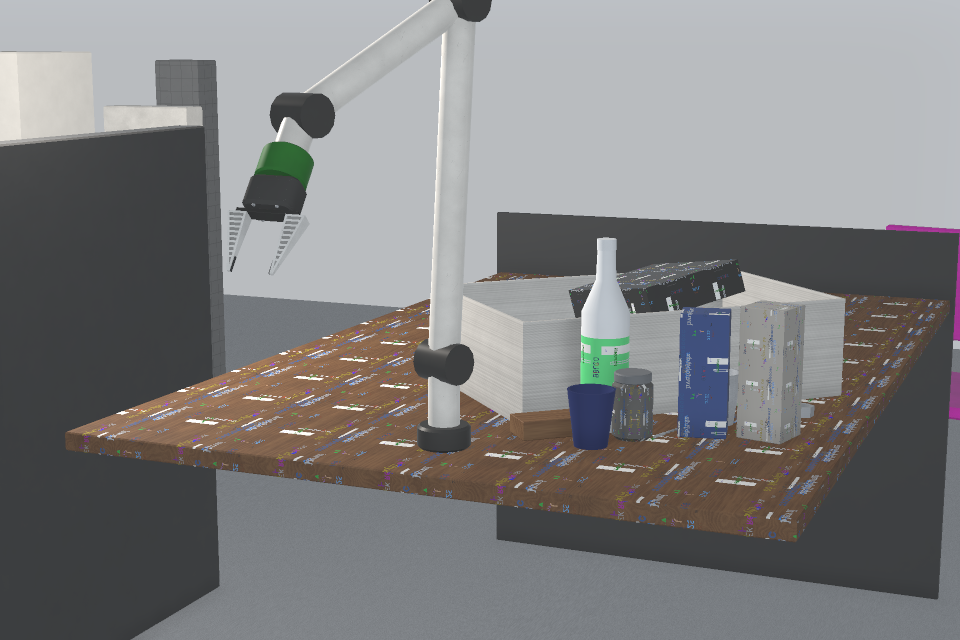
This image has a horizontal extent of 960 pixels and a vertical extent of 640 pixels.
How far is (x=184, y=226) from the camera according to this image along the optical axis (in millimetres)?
3532

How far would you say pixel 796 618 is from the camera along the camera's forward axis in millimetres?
3583

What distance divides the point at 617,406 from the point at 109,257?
1426 mm

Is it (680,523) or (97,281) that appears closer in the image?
(680,523)

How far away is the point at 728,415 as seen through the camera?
2.40 m

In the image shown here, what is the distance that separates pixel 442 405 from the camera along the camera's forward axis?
2253mm

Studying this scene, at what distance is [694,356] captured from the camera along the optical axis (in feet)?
7.59

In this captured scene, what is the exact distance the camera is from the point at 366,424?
2.42m

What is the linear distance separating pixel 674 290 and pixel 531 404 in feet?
1.07

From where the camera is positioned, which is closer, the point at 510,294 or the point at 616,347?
the point at 616,347

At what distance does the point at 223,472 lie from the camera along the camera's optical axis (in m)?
4.80

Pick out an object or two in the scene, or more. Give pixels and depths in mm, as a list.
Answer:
- cup (591,414): 2250 mm

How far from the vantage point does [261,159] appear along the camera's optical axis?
80.29 inches

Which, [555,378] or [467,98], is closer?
[467,98]

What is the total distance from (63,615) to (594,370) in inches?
58.20

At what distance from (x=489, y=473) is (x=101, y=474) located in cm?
143.8

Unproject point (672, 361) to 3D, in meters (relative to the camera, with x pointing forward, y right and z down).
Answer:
(2.479, 0.316, 0.068)

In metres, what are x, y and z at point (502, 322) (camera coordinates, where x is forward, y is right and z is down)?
(2.446, 0.036, 0.004)
